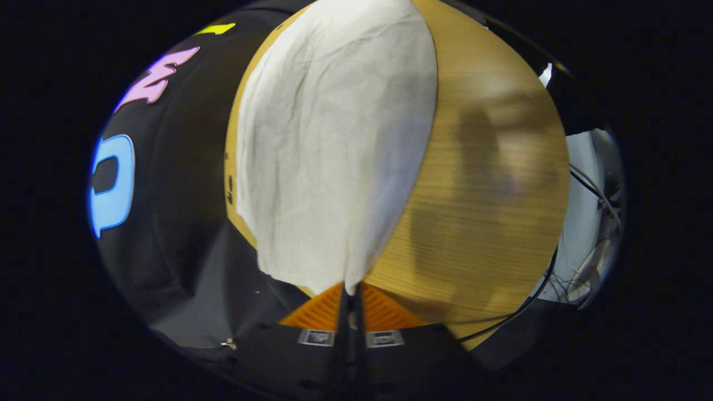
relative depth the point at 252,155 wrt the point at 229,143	-206 millimetres.
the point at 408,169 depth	96 millimetres.
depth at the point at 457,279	85 millimetres.
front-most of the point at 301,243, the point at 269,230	The point at 301,243.
